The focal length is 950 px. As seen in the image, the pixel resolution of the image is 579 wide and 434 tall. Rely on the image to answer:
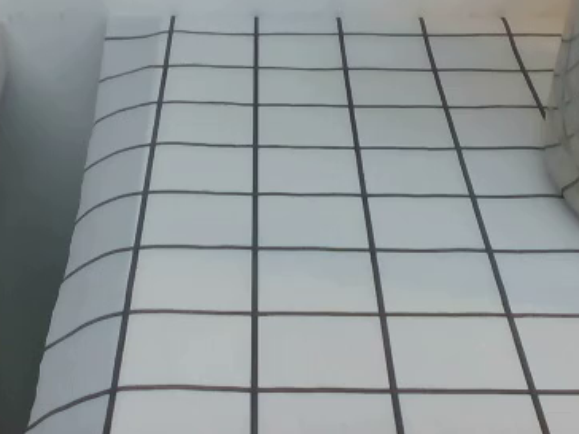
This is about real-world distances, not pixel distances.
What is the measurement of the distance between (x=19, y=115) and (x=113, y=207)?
20.7 cm

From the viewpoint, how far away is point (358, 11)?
566mm

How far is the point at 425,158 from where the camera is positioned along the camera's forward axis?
0.447 m

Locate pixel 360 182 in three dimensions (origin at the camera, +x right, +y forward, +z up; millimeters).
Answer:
(32, 431, 16)

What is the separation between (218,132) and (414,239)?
121 mm

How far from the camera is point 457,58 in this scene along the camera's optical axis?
52.8 centimetres

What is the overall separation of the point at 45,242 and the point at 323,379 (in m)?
0.377

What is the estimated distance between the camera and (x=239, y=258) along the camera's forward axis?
0.387 metres

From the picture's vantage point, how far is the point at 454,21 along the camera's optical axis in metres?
0.564

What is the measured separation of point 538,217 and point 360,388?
0.130m

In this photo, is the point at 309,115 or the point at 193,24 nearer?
the point at 309,115

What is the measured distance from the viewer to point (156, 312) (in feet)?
1.186

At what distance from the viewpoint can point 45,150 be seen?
61.9cm

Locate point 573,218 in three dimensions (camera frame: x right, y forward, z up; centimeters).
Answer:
(12.1, 40.7, -0.1)

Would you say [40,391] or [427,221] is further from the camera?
[427,221]

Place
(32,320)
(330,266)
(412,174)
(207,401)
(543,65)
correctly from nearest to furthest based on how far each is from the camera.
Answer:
(207,401) → (330,266) → (412,174) → (543,65) → (32,320)

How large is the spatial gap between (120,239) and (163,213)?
0.022m

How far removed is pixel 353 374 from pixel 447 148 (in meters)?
0.159

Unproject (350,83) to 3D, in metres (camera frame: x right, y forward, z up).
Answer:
(0.032, 0.505, 0.070)

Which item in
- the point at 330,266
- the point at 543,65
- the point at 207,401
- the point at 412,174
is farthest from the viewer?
the point at 543,65

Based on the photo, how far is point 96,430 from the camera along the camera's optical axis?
317mm

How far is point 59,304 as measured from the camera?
1.278ft
